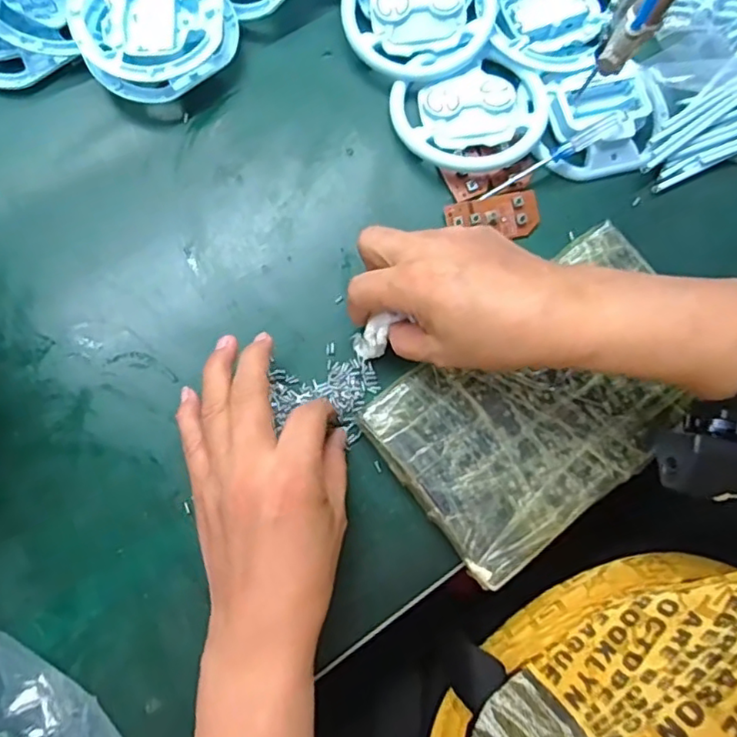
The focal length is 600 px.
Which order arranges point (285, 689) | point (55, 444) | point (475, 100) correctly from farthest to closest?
point (475, 100), point (55, 444), point (285, 689)

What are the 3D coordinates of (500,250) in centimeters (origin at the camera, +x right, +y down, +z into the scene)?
(6.7, -6.3, 31.4)

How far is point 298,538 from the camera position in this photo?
0.292 m

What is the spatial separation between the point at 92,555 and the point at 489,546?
23.0 centimetres

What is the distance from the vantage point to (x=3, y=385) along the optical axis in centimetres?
36.5

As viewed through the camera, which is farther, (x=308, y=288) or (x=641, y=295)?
(x=308, y=288)

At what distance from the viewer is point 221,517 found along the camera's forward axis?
12.05 inches

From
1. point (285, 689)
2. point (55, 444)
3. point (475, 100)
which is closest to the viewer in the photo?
point (285, 689)

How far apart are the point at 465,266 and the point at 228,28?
0.830 feet

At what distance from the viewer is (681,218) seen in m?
0.422

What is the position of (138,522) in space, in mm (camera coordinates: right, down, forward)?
(-138, 90, 359)

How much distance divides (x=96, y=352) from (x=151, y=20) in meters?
0.227

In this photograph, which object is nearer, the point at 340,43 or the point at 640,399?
the point at 640,399

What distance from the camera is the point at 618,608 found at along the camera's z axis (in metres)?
0.324

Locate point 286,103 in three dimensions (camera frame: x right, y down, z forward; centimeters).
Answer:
(-6.1, -19.3, 41.4)

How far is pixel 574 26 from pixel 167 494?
424 millimetres

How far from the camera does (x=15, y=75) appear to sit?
0.383 meters

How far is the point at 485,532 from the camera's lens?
354 millimetres

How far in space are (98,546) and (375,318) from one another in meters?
0.212

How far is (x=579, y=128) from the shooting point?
401mm

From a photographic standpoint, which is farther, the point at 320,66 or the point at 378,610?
the point at 320,66

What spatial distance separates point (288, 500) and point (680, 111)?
372 mm

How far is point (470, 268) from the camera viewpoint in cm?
29.6
